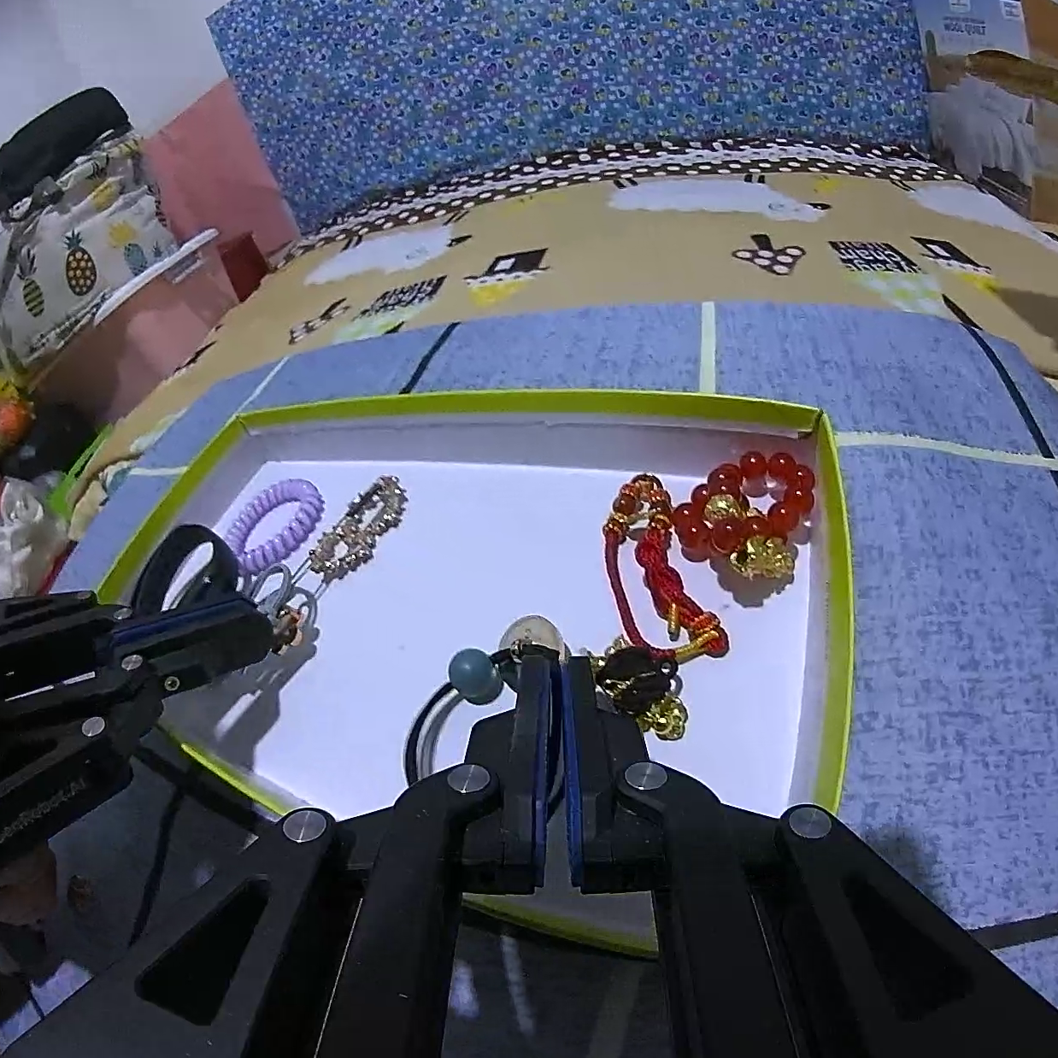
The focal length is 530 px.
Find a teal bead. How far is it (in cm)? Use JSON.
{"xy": [476, 678], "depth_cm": 13.6}
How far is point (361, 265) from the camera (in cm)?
75.5
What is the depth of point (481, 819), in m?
0.073
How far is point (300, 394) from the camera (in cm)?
30.9
